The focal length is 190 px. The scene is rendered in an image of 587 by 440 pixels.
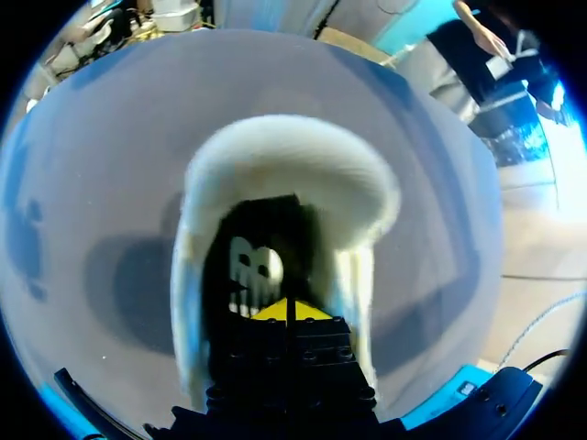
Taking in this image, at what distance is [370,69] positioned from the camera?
197mm

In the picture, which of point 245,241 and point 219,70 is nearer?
point 245,241

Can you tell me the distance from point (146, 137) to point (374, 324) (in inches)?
11.14

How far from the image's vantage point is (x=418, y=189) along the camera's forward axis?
0.198 m

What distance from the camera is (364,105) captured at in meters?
0.184

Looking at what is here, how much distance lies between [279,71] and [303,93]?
40 millimetres

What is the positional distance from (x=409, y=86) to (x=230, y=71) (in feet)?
0.936

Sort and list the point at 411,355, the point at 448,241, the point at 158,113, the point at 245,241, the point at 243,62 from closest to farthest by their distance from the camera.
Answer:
the point at 245,241 < the point at 158,113 < the point at 243,62 < the point at 411,355 < the point at 448,241

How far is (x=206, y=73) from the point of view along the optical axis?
5.40 inches

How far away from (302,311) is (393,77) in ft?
1.118

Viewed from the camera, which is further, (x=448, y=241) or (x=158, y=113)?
(x=448, y=241)

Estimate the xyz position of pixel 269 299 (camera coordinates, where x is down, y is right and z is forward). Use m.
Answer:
(0.043, -0.013, 0.106)

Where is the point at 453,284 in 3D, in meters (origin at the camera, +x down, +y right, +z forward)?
(0.096, 0.256, 0.217)

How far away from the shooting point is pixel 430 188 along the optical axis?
0.677ft

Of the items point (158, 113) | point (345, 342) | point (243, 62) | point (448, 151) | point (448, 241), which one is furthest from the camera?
point (448, 151)

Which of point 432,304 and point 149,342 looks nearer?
point 149,342

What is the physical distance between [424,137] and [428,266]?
18.0 centimetres

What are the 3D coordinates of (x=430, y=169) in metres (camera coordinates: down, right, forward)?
(-0.076, 0.191, 0.211)

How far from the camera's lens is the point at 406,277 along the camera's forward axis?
18.4cm

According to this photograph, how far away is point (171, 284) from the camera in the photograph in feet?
0.405

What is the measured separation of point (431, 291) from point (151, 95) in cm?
39.6

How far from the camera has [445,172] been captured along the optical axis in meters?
0.223

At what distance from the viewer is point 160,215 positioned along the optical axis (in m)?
0.124
